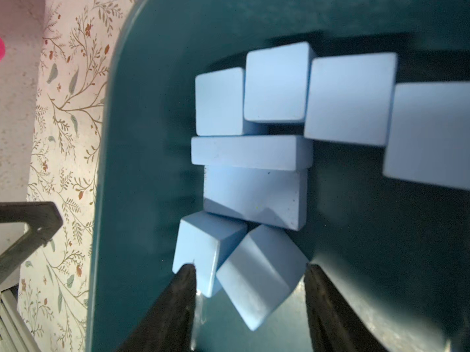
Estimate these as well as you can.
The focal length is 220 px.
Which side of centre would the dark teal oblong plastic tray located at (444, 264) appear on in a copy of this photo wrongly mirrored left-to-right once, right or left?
left

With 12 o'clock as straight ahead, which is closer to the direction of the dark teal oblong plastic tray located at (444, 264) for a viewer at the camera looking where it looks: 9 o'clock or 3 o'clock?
3 o'clock

